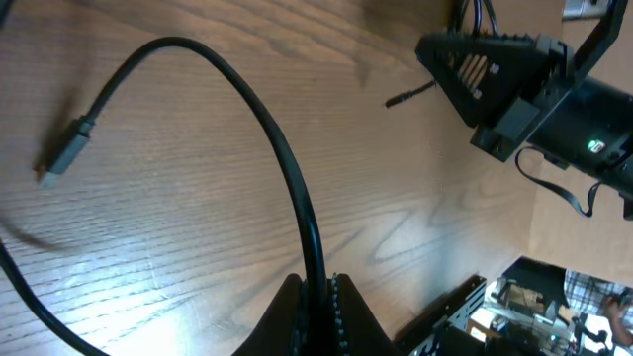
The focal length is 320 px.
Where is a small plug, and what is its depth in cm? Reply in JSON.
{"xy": [73, 139], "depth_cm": 18.0}
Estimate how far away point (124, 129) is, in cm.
19.9
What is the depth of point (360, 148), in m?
0.35
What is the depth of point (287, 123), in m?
0.28
